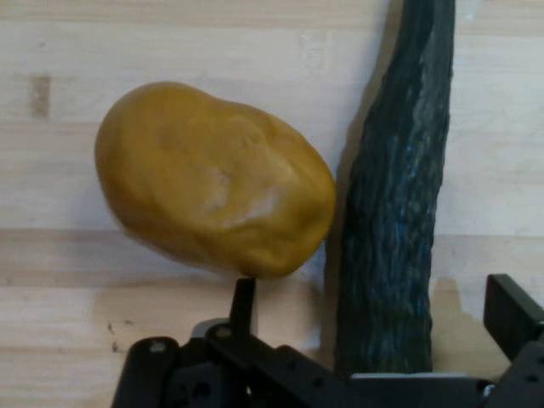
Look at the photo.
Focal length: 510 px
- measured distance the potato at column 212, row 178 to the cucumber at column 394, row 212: 3 in
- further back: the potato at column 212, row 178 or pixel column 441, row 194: pixel column 441, row 194
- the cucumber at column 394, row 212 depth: 8 in
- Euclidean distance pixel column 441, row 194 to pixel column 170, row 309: 5 in
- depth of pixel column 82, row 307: 8 in
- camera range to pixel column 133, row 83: 9 in
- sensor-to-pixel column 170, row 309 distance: 8 in
